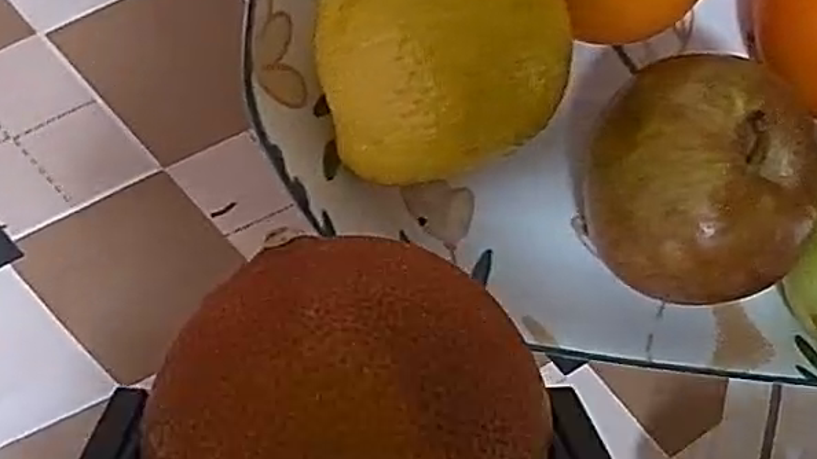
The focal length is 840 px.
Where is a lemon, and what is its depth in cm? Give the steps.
Pixel: (440, 46)
Opposite edges: (317, 78), (566, 8)
Size in the image = √((566 - 317)² + (78 - 8)²) = 259 px
Physical size ≈ 5.8 cm
Depth = focal length × physical size / size in the image = 840 × 5.8 / 259 = 18.8 cm
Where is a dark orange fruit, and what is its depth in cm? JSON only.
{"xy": [344, 437], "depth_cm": 8.4}
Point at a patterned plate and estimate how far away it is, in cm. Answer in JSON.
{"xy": [651, 345], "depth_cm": 21.7}
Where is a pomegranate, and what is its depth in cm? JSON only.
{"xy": [702, 176], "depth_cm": 18.3}
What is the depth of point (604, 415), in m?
0.240
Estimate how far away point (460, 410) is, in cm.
8.7
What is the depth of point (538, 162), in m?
0.235
